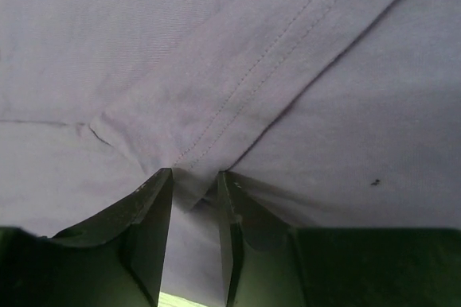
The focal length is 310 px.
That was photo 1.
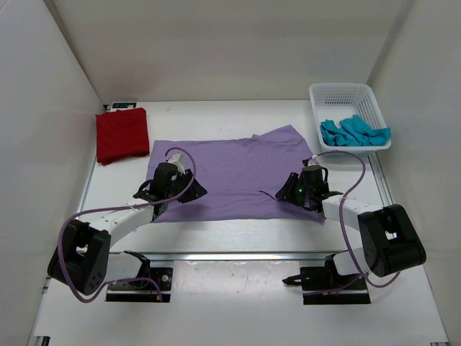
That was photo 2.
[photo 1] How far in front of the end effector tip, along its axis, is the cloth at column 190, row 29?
Approximately 4.7 cm.

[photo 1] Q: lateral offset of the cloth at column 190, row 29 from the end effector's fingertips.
Left 0.1 cm.

